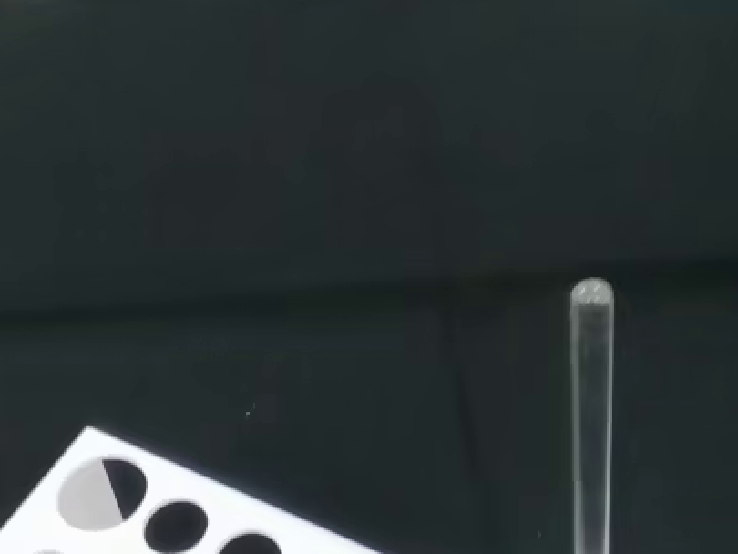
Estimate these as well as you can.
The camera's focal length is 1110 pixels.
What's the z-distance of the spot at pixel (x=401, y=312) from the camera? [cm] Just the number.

56

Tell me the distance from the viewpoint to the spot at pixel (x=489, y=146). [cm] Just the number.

65

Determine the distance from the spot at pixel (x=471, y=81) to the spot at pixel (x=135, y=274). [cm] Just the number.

25

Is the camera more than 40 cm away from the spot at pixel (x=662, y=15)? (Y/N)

Y

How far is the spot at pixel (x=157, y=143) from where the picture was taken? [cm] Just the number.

67

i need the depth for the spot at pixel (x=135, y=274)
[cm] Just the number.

59

